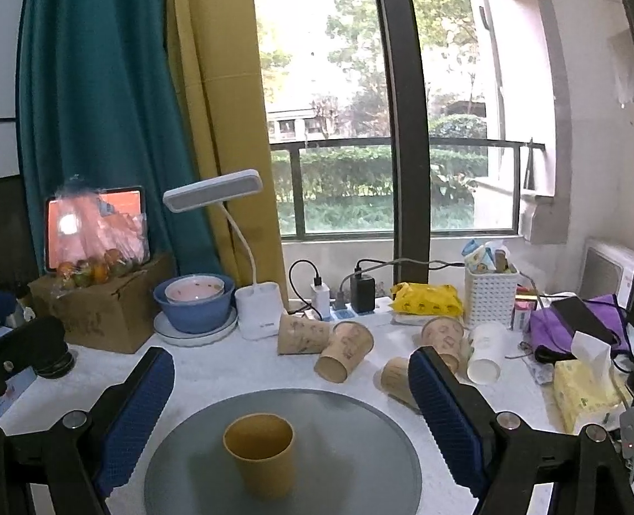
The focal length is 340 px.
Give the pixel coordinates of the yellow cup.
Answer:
(260, 456)

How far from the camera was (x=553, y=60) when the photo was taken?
1.50 metres

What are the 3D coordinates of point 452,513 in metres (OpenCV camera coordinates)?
(0.142, 0.255, 0.252)

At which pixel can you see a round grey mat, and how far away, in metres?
[351, 503], 0.283 metres

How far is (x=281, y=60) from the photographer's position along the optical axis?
1892mm

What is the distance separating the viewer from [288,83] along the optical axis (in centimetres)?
195.1

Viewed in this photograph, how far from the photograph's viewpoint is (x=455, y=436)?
0.08 m

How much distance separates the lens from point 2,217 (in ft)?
1.53

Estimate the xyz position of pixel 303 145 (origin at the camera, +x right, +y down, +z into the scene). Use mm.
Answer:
(-76, -695, 2048)

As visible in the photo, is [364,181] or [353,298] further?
[364,181]

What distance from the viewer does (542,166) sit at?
1900 mm

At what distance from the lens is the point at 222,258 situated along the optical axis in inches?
26.81

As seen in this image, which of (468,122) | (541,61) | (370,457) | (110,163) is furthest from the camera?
(468,122)

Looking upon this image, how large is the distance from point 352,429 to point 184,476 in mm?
213

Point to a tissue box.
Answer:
(584,392)

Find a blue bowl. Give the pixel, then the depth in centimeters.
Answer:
(193, 306), 57.6 centimeters

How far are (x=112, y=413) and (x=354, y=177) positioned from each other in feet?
7.01

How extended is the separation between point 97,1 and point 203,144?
45.4 cm

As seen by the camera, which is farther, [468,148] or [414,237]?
[468,148]

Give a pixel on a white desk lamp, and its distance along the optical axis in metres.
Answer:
(213, 190), 0.480 metres

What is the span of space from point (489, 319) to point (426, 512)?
0.40 meters

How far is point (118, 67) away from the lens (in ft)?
1.81
